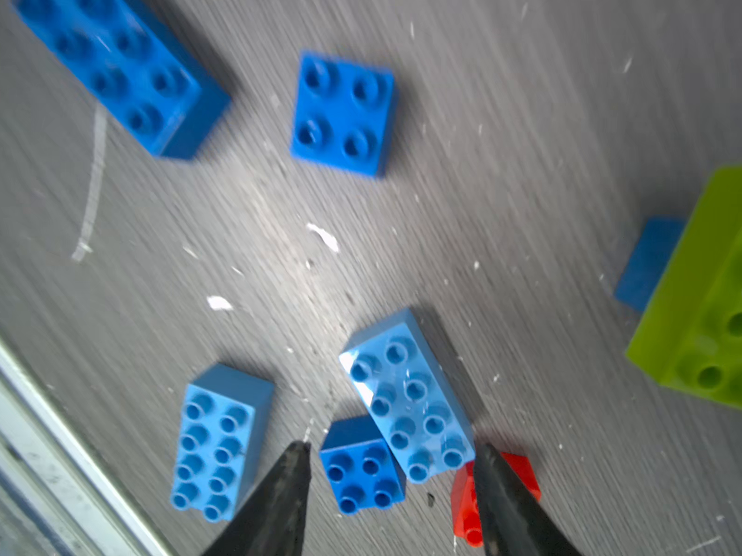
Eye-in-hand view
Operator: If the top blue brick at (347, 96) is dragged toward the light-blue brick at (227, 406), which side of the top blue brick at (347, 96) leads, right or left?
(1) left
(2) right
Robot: (1) left
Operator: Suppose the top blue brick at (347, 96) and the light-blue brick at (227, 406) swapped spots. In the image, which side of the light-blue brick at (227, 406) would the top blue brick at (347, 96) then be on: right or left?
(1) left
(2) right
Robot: (1) left
